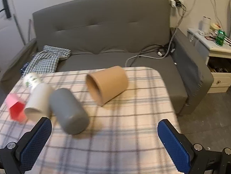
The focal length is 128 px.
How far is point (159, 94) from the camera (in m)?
0.339
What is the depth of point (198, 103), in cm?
57.0
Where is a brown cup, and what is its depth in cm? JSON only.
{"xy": [108, 87], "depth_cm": 29.5}
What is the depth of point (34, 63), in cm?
87.3
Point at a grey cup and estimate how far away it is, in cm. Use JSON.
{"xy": [69, 111], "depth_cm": 25.2}
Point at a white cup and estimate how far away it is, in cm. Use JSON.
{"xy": [39, 101], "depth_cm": 28.6}
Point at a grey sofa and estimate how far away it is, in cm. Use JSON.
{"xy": [105, 25], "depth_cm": 88.6}
